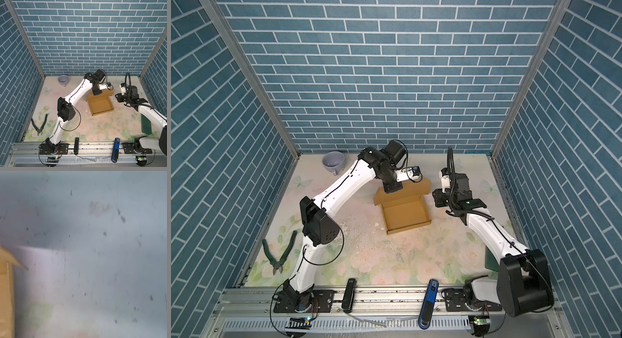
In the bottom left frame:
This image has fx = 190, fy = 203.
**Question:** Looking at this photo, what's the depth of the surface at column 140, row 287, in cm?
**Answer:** 27 centimetres

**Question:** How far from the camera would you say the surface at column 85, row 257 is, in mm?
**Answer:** 273 millimetres

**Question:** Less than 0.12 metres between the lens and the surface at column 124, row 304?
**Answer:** No

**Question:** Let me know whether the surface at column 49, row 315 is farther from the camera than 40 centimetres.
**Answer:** No

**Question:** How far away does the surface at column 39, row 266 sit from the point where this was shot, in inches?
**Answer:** 10 inches

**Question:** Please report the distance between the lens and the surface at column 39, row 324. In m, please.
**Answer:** 0.24 metres

